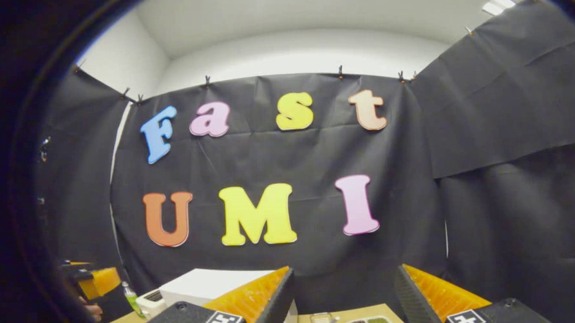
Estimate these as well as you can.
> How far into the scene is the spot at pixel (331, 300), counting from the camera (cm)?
72.8 cm.
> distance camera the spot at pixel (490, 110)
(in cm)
52.3 cm.
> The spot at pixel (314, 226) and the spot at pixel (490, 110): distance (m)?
0.993 m.
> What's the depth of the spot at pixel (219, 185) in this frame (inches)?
38.3 in.
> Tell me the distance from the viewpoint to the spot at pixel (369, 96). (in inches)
42.1 in.
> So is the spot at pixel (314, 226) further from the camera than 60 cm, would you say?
Yes.
